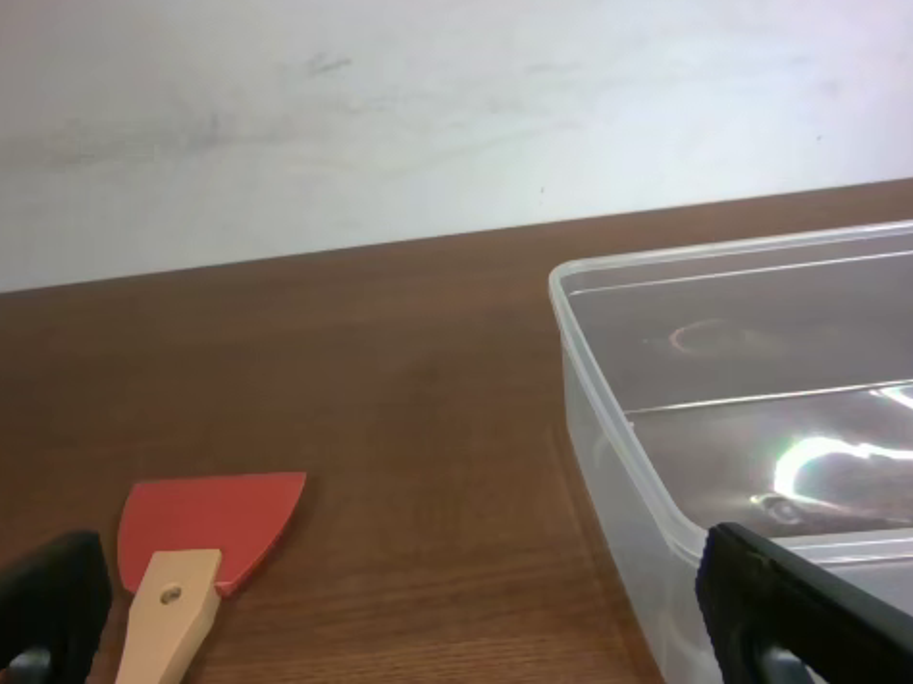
The approach depth from the fingertips to the scraper near x=207, y=534 is about 16.1 cm.
Relative to the gripper, the scraper near x=207, y=534 is on the left.
